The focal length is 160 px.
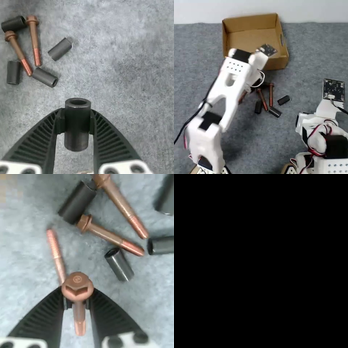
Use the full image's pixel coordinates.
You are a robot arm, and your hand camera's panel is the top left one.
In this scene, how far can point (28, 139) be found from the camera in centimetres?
9.3

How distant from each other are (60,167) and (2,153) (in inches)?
3.63

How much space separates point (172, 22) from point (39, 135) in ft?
0.77

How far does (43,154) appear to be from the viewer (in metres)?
0.09

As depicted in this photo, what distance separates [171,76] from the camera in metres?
0.23

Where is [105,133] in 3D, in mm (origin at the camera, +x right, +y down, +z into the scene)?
(11, 29, 102)

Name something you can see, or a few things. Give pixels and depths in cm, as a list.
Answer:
- black sleeve [76,126]: 12.2 cm

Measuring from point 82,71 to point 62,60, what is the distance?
0.113 ft

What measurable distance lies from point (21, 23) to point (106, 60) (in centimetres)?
13.7

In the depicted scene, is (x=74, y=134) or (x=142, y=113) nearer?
(x=74, y=134)

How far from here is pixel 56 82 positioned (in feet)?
0.79

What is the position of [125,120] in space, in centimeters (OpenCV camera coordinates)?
(5.4, 4.7, 23.2)

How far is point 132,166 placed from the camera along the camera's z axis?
0.08 metres

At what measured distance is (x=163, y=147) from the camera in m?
0.23

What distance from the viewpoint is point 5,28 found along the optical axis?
241 millimetres

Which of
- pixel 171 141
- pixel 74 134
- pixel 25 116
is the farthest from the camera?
pixel 25 116

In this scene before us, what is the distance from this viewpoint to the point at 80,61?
0.798 ft

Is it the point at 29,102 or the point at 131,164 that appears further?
the point at 29,102
